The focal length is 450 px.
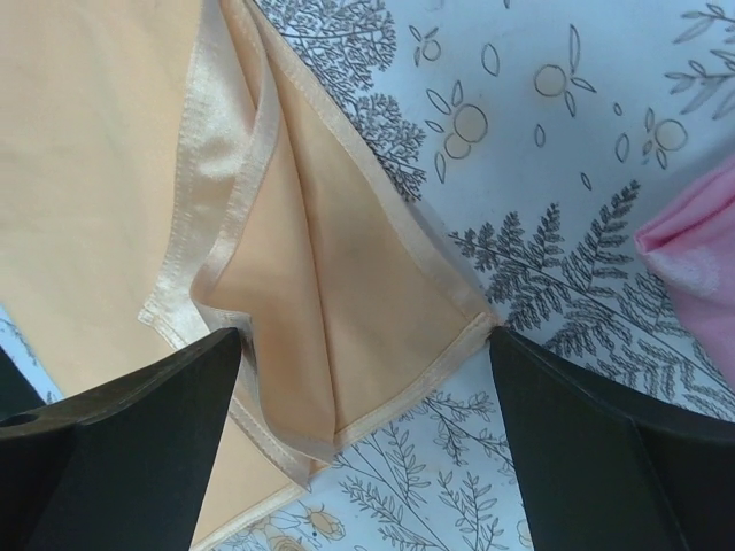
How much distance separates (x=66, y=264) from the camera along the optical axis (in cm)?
24.3

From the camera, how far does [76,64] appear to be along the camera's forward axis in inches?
7.56

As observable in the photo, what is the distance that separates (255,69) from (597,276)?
0.132 metres

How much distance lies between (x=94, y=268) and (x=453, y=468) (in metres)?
0.200

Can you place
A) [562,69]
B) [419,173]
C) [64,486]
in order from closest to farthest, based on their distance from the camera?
[64,486], [562,69], [419,173]

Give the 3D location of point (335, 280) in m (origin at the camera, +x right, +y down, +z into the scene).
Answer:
(-0.012, 0.000, 0.173)

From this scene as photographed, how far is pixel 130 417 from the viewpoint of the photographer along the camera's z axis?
0.267 ft

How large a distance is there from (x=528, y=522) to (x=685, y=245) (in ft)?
0.261

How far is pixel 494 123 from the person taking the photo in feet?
0.435

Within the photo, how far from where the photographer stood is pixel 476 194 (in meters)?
0.141

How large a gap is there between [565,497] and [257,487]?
17.6 centimetres

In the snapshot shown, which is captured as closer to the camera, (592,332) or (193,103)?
(592,332)

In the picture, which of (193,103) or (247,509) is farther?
(247,509)

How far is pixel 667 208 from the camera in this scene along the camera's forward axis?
0.108m

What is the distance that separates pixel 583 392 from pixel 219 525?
0.236m

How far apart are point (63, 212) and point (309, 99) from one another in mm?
155

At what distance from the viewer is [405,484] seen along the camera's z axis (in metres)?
0.190

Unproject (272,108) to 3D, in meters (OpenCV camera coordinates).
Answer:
(-0.033, -0.060, 0.156)

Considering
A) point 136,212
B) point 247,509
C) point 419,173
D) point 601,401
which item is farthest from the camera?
point 247,509

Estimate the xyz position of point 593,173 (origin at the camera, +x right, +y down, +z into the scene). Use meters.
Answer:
(0.063, -0.030, 0.126)

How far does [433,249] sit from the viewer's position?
153 mm

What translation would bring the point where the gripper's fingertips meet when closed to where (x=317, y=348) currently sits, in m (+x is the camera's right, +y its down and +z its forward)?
(-0.019, 0.008, 0.030)

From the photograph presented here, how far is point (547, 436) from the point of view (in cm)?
10.3

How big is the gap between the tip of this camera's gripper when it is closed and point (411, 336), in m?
0.024

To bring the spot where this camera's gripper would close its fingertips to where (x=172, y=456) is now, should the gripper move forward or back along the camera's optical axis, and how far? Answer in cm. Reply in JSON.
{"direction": "back", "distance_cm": 5.1}

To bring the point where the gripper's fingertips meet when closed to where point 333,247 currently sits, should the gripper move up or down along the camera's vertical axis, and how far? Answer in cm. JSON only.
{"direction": "up", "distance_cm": 3.1}
